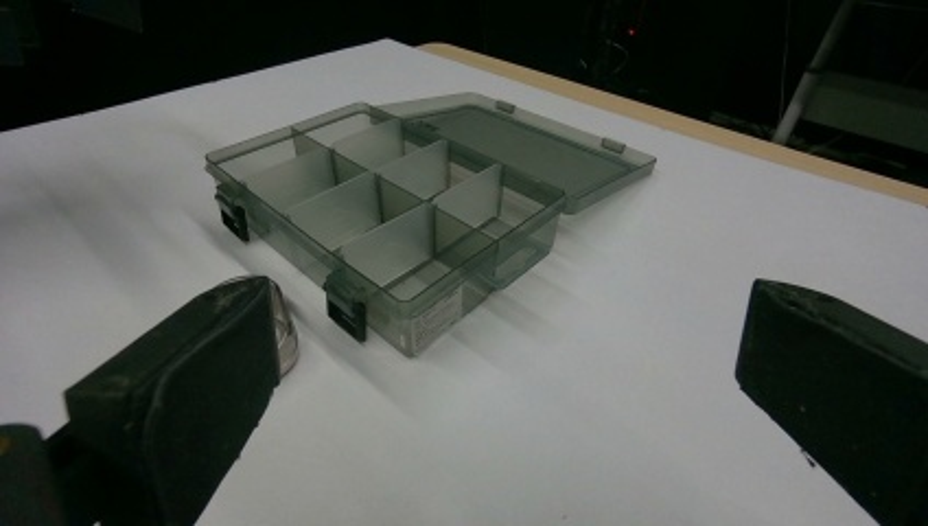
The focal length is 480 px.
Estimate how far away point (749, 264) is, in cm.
29.7
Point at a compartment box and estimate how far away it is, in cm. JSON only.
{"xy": [408, 196], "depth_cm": 28.1}
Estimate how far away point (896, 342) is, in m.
0.065
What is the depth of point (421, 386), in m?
0.223
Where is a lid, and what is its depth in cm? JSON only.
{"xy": [585, 163], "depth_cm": 38.5}
